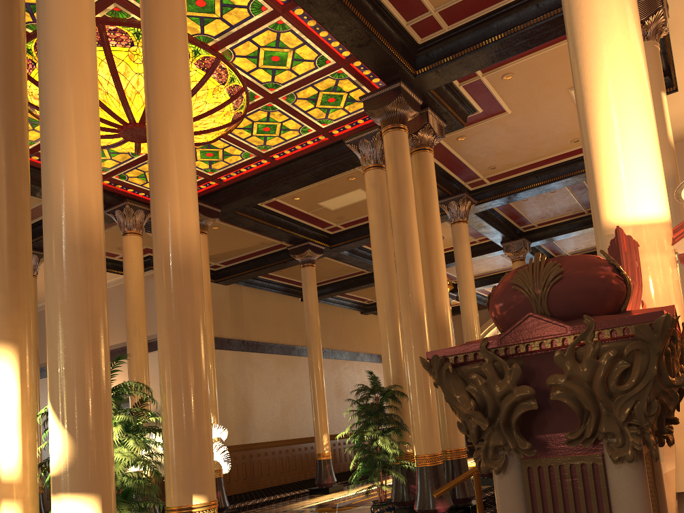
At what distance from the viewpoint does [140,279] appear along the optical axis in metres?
11.2

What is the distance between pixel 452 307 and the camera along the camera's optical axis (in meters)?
25.0

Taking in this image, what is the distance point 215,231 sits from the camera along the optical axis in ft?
46.3

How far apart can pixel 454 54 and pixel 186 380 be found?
5.73m

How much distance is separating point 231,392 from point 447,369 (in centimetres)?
1607

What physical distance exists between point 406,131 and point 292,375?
11.9 m

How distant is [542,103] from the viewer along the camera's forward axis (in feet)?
32.3

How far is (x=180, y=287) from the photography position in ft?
14.7

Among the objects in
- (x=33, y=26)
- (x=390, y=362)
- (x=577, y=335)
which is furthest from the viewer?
(x=390, y=362)

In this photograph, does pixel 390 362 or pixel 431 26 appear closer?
pixel 431 26

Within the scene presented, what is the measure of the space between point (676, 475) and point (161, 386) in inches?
133

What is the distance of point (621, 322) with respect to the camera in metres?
0.97

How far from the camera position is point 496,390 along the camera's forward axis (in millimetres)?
1070

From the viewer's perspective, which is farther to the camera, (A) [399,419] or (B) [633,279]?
(A) [399,419]

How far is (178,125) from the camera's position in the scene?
16.0ft

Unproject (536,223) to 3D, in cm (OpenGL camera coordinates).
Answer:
(505, 86, -1547)

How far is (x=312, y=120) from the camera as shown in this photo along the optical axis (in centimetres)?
978

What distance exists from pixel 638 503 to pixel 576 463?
0.41ft

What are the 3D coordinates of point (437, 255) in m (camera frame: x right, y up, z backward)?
(1.39, 0.01, -8.69)

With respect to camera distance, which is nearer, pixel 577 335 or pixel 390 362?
pixel 577 335

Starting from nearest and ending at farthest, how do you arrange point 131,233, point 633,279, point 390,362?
point 633,279
point 390,362
point 131,233

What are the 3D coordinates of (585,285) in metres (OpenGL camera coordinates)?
(0.47, -0.05, -1.13)

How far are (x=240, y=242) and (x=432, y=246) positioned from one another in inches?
288
